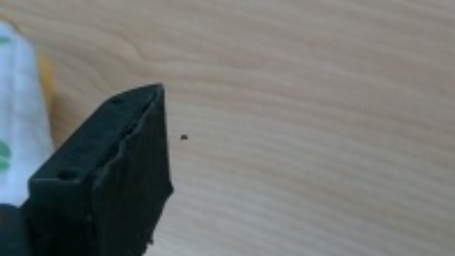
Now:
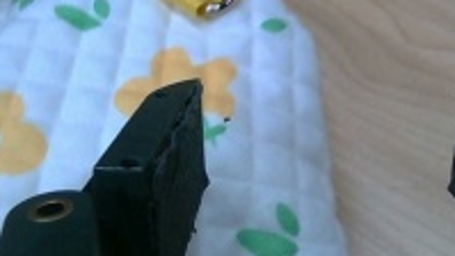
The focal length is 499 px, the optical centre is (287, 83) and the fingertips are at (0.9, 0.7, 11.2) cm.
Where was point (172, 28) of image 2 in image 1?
out of view
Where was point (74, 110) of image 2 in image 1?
out of view
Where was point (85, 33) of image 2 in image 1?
out of view
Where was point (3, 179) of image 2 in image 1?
out of view
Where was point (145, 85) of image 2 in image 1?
out of view
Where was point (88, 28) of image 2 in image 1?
out of view
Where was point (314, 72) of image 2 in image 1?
[32, 66]
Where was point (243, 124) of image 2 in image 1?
out of view
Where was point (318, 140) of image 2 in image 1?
[36, 108]
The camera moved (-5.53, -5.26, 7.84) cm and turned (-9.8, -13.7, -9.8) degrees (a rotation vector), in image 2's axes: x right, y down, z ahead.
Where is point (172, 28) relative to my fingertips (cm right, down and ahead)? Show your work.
Same point in image 1: out of view, so can't triangulate
Depth: about 13.3 cm
Right of the camera = (x - centre x) * depth / focal length = (172 - 287) * 13.3 / 499 = -3.1 cm
Down from the camera = (y - centre y) * depth / focal length = (28 - 83) * 13.3 / 499 = -1.5 cm
Offset = (right, down, depth) - fingertips = (-3.1, -1.5, 13.3) - (0.9, 0.7, 11.2) = (-4.0, -2.2, 2.1) cm
Is that point where the fingertips would close? no
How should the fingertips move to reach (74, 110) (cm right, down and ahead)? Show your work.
Same point in image 1: out of view, so can't triangulate
Depth: about 11.6 cm
Right of the camera = (x - centre x) * depth / focal length = (74 - 287) * 11.6 / 499 = -5.0 cm
Down from the camera = (y - centre y) * depth / focal length = (110 - 83) * 11.6 / 499 = 0.6 cm
Offset = (right, down, depth) - fingertips = (-5.0, 0.6, 11.6) - (0.9, 0.7, 11.2) = (-5.9, -0.1, 0.4) cm
Is that point where the fingertips would close? no
